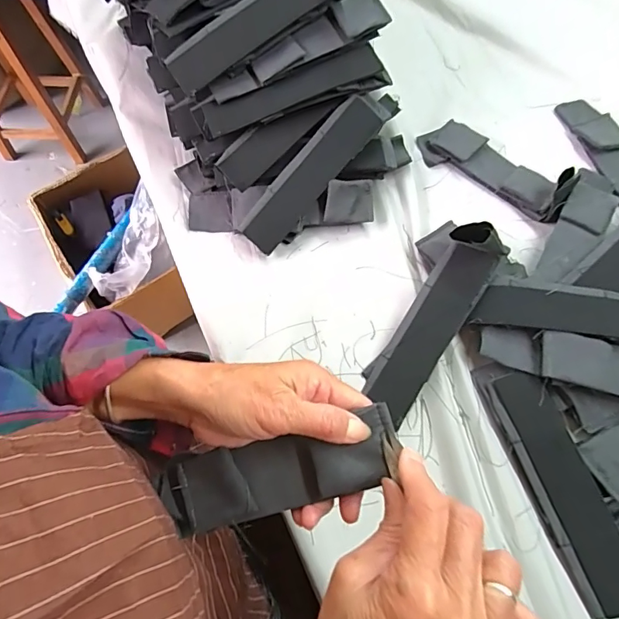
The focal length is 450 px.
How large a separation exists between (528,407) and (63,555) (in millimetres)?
366

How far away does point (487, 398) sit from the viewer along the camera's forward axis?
417 mm

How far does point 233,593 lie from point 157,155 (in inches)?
17.88

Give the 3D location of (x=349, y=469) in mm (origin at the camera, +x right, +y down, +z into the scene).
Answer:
(23, 95, 275)

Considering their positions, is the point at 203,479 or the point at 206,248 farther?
the point at 206,248

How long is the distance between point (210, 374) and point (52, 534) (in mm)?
115

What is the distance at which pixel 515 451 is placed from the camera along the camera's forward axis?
15.74 inches

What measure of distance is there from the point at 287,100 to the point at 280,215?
0.382 ft

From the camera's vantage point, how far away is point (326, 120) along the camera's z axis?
18.26 inches

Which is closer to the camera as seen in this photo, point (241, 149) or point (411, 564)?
point (411, 564)

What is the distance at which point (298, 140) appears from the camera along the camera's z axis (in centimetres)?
46.9

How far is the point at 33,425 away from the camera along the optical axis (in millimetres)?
209

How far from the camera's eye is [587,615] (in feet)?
1.198

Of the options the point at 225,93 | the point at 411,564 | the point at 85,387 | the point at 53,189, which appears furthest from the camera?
the point at 53,189

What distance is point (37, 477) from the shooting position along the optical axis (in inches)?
7.49

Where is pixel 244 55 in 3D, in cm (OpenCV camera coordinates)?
(-6.5, -25.3, 43.3)

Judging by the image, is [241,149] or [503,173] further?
[503,173]

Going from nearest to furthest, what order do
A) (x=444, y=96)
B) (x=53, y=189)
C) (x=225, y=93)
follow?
1. (x=225, y=93)
2. (x=444, y=96)
3. (x=53, y=189)

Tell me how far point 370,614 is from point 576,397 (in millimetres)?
294

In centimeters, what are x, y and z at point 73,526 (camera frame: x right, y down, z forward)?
(-10.2, 9.3, 19.2)

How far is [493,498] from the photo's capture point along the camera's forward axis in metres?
0.393

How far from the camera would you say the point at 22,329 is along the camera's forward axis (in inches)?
11.47

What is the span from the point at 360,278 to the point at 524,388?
7.04 inches
